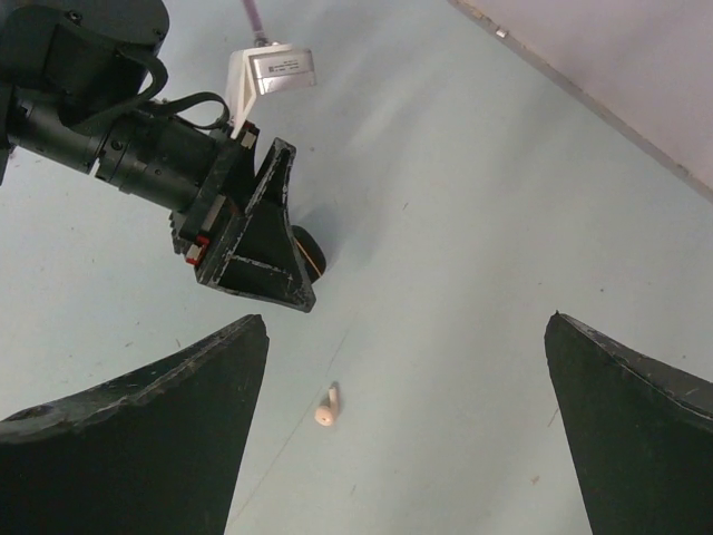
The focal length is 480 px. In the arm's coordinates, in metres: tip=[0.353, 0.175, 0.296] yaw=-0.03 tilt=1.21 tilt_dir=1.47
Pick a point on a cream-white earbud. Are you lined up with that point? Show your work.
Cream-white earbud: pixel (325, 412)
Spot straight below the gripper: (340, 390)
Offset right in the image: about -0.011 m
Offset up in the image: about -0.019 m
Image right, in the arm's axes = (cos(yaw), sin(yaw)) = (cos(-0.03), sin(-0.03)) = (1.000, -0.030)
Image up, in the arm's axes = (-sin(yaw), cos(yaw)) = (0.030, 1.000)
Move = offset right * image right + offset up * image up = -0.011 * (1.000, -0.030) + (-0.019) * (0.030, 1.000) = (-0.012, -0.019) m
Goal = tip + move = (0.353, 0.175) + (-0.012, -0.019) = (0.341, 0.156) m
Length of the move = sqrt((-0.012)^2 + (-0.019)^2) = 0.022 m
Lined up (within 0.02 m)? 0.022 >= 0.02, so no
